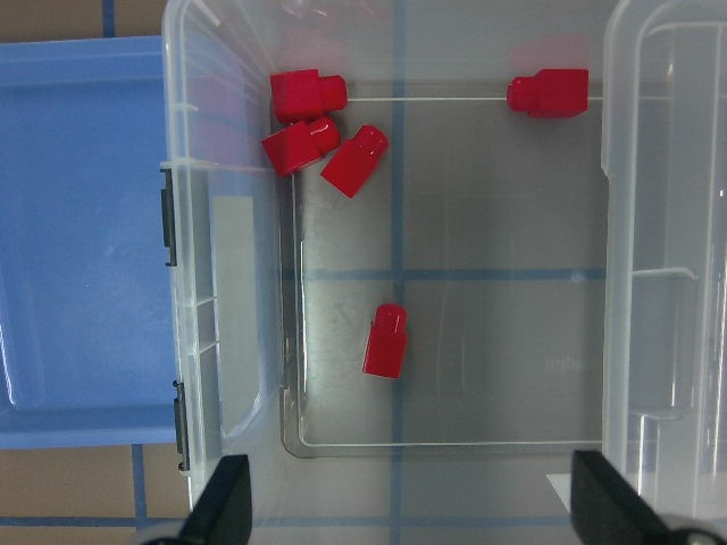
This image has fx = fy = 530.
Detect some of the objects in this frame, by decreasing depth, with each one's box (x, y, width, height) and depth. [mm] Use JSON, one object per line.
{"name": "clear plastic bin", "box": [164, 0, 462, 544], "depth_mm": 469}
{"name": "blue plastic tray", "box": [0, 37, 175, 410], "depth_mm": 467}
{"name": "red plastic block", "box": [362, 303, 45, 75], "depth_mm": 444}
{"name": "red plastic block", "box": [321, 125, 67, 73], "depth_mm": 409}
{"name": "red plastic block", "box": [507, 69, 81, 49], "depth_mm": 408}
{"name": "red plastic block", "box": [262, 117, 79, 59], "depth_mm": 406}
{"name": "red plastic block", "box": [270, 69, 78, 54], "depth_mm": 401}

